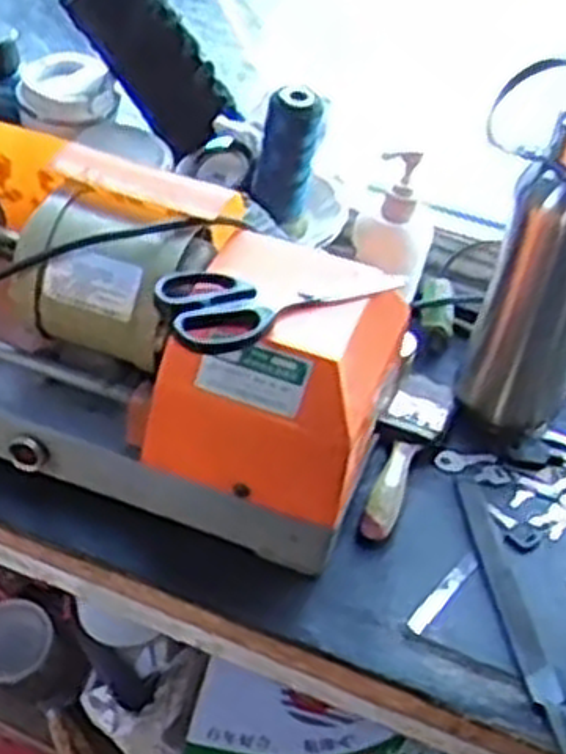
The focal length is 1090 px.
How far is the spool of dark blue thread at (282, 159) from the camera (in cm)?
84.4
